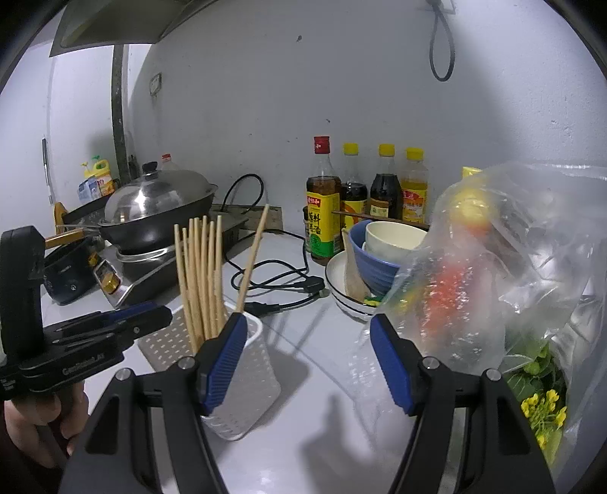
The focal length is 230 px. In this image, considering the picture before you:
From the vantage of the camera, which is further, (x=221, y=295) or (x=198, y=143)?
(x=198, y=143)

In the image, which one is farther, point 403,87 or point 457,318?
point 403,87

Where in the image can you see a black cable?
[283,277]

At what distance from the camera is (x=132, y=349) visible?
291 millimetres

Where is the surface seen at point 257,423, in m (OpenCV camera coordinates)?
(-0.055, 0.190, 0.207)

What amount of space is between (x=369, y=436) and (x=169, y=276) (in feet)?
1.457

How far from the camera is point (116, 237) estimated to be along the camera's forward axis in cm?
36.2

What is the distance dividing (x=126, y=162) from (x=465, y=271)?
1320mm

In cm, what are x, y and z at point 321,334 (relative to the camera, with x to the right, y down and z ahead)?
(2.1, 11.7, 32.9)

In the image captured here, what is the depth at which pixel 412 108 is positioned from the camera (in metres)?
0.372

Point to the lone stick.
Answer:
(252, 258)

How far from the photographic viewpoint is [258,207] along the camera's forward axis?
2.175ft

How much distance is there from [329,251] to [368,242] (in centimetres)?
16.1

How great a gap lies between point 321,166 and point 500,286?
0.381m

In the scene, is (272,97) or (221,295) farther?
(272,97)

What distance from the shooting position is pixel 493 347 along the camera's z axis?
0.318ft

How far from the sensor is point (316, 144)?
15.68 inches

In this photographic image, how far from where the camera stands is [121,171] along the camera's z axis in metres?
0.833

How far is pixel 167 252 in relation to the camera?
0.416m

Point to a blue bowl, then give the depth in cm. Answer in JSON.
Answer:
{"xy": [374, 274], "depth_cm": 31.0}
